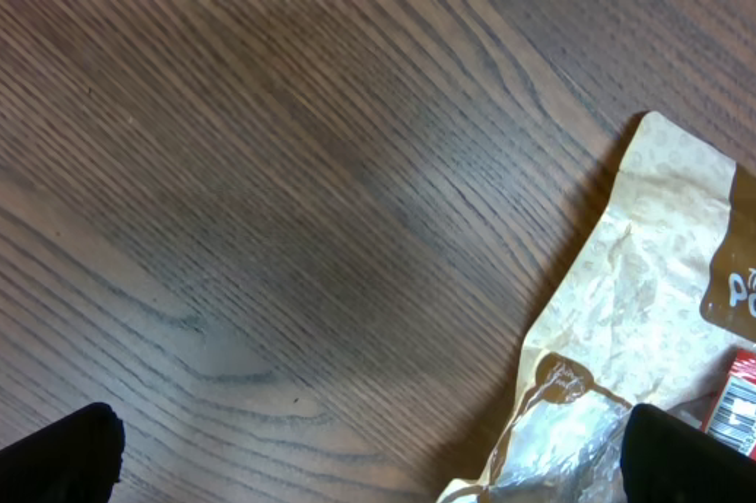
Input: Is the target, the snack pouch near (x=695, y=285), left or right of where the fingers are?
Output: right
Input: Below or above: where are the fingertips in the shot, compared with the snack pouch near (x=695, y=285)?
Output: below
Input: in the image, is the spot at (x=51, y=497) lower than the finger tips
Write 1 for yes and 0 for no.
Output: 1
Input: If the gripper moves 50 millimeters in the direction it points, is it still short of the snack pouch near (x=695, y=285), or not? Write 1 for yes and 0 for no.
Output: 1
